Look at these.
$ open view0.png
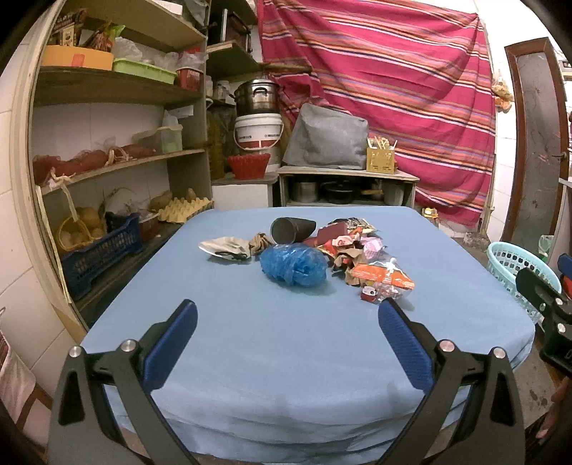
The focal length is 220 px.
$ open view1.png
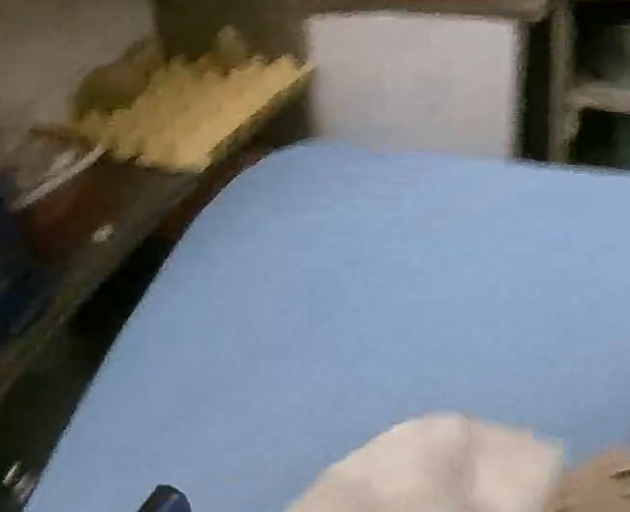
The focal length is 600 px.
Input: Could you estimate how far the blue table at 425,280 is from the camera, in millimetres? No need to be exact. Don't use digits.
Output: three hundred seventeen millimetres
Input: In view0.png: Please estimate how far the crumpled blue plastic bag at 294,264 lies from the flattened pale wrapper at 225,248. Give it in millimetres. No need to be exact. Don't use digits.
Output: one hundred fifty-three millimetres
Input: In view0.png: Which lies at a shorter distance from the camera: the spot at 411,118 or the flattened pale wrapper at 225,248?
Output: the flattened pale wrapper at 225,248
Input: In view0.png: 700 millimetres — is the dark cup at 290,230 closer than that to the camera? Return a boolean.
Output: true
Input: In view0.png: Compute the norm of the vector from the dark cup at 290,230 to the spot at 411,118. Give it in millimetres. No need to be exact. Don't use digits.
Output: one thousand three hundred eighty-four millimetres
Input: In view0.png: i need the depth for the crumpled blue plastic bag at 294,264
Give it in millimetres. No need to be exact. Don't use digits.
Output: two hundred ninety-seven millimetres
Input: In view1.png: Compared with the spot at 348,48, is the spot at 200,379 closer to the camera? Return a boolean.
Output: true
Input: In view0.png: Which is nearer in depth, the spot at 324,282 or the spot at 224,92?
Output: the spot at 324,282
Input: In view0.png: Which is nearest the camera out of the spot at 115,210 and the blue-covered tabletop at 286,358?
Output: the blue-covered tabletop at 286,358
